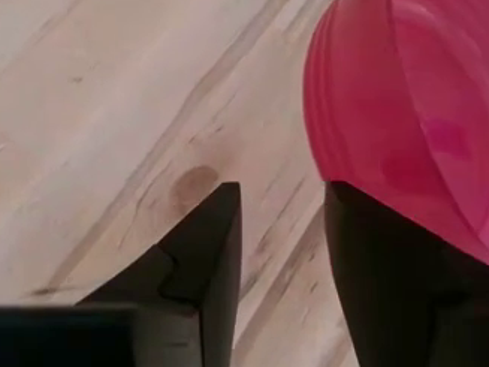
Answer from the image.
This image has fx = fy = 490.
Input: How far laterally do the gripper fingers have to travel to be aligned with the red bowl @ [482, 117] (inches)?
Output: 2.9 to the right
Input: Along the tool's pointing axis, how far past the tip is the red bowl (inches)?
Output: 2.5
